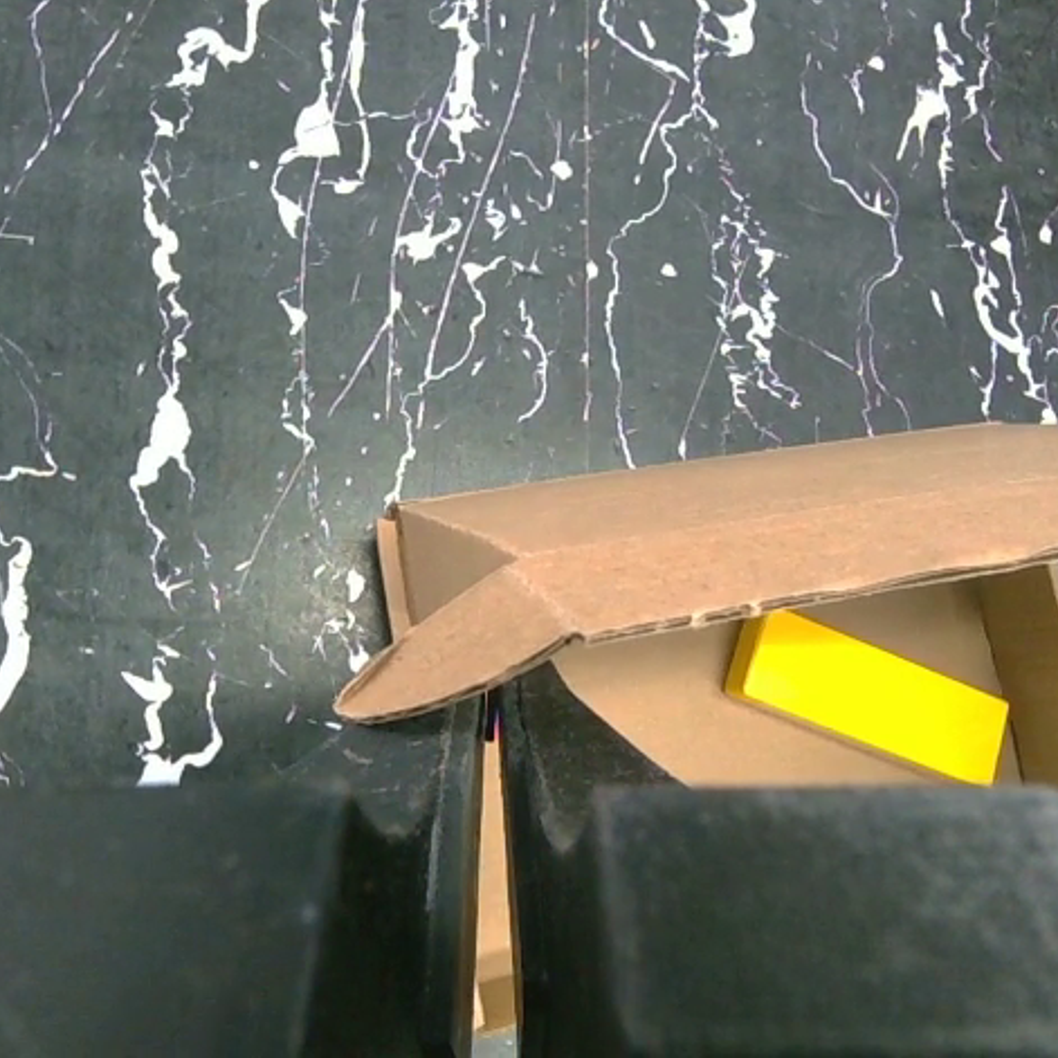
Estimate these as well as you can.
Q: Can the hand, opened 5.5cm, get around the yellow block? Answer yes or no.
A: yes
Q: I need the length of the yellow block. Answer in cm.
A: approximately 8.8cm
